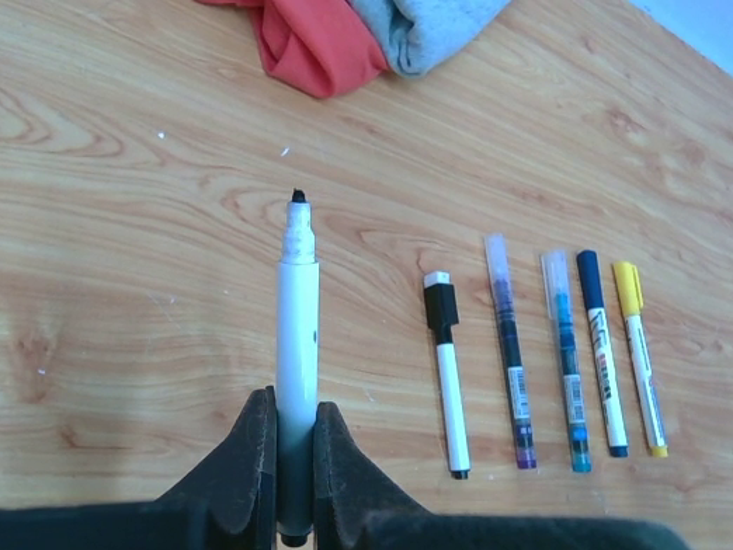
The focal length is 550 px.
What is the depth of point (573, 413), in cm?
33.5
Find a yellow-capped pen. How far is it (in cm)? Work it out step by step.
Location: (624, 272)
Edges: (624, 261), (659, 457)
Apparent span = √((659 - 624)² + (457 - 261)²) = 199 px
Actual span ≈ 14.1 cm
Distance = focal length × actual span / apparent span = 550 × 14.1 / 199 = 39.0 cm
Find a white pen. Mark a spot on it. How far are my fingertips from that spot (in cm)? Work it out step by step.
Where the fingertips would meet: at (297, 410), depth ≈ 14.9 cm
White pen: at (437, 284), depth ≈ 29.7 cm
Ahead = object depth - fingertip depth = 29.7 - 14.9 = 14.8 cm
Right of the fingertips ≈ 7.5 cm
Down from the fingertips ≈ -5.0 cm
Distance = √(ahead² + right² + down²) = √(14.8² + 7.5² + (-5.0)²) = 17.3 cm
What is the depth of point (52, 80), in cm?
23.0
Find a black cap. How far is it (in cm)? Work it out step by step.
Location: (587, 260)
Edges: (585, 250), (594, 308)
Apparent span = √((594 - 585)² + (308 - 250)²) = 59 px
Actual span ≈ 4.1 cm
Distance = focal length × actual span / apparent span = 550 × 4.1 / 59 = 38.2 cm
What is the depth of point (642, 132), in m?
0.476
